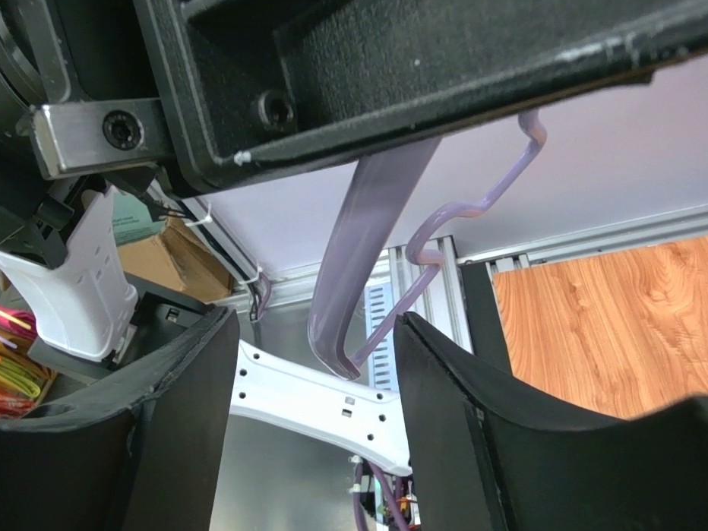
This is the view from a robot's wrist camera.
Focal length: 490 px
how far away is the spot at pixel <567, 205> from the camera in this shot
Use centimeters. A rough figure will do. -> About 65 centimeters from the camera.
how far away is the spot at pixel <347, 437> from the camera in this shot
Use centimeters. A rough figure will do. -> About 39 centimeters from the camera.
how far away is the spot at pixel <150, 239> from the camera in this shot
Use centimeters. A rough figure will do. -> About 59 centimeters from the camera.
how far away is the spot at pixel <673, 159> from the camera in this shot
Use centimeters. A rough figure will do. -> About 59 centimeters from the camera.
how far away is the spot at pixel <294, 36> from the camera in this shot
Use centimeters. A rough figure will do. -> About 7 centimeters from the camera.
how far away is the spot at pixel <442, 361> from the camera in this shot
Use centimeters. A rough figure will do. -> About 10 centimeters from the camera.
